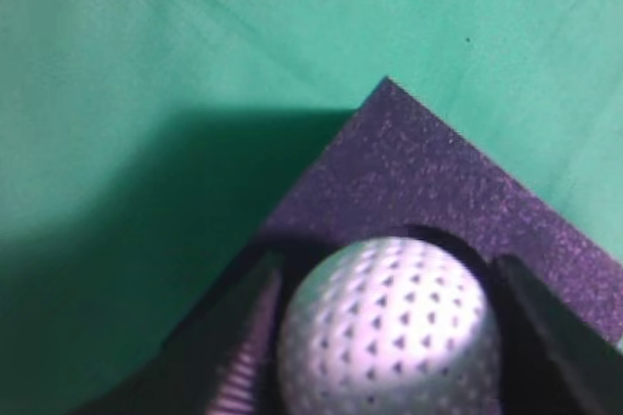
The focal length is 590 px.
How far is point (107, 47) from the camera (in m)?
0.233
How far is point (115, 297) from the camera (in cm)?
22.4
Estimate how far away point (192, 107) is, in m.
0.229
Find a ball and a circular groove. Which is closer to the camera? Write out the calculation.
Ball: pixel (389, 336), depth ~ 8.8 cm
Circular groove: pixel (445, 236), depth ~ 13.9 cm
Compare the depths: 8.8 < 13.9
Answer: ball
